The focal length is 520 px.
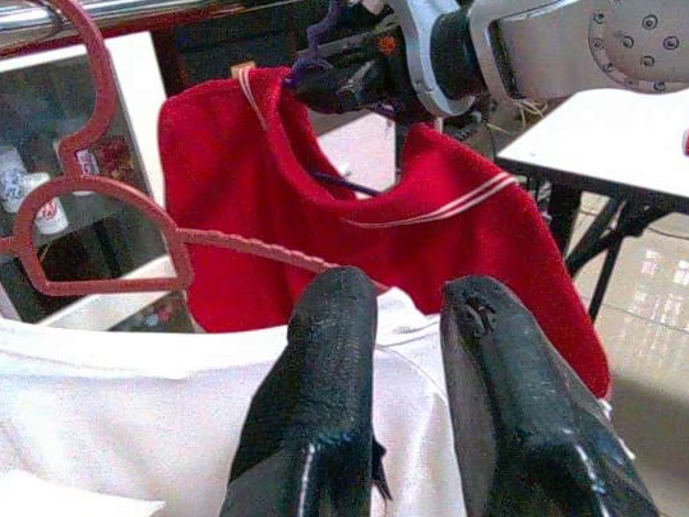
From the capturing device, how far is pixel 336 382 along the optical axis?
6.5 cm

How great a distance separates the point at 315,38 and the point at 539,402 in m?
0.295

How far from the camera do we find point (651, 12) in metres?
0.208

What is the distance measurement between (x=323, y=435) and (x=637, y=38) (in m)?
0.233

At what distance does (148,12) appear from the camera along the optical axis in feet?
0.780

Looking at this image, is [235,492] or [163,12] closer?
[235,492]

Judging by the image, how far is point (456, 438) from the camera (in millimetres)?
83

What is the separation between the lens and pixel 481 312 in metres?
0.078

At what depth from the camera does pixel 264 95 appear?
0.348 metres

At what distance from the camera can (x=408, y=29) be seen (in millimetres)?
267

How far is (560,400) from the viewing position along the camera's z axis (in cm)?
6.1

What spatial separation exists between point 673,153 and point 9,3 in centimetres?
56.7

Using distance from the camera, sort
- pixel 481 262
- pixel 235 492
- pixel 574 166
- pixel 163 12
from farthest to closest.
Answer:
pixel 574 166
pixel 481 262
pixel 163 12
pixel 235 492

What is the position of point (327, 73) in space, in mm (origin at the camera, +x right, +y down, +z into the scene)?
(-10, -109, 306)

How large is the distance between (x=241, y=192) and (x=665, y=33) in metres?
0.297

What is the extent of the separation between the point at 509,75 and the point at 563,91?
1.11 inches

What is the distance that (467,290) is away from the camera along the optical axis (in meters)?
0.084

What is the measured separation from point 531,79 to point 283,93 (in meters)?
0.158

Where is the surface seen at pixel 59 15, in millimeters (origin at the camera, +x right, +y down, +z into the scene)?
(-109, -93, 201)

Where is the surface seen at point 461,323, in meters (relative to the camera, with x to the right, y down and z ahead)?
(0.018, 0.010, 0.079)

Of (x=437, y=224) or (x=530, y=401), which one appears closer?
(x=530, y=401)

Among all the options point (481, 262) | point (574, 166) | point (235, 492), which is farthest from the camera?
point (574, 166)

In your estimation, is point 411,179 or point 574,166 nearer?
point 411,179
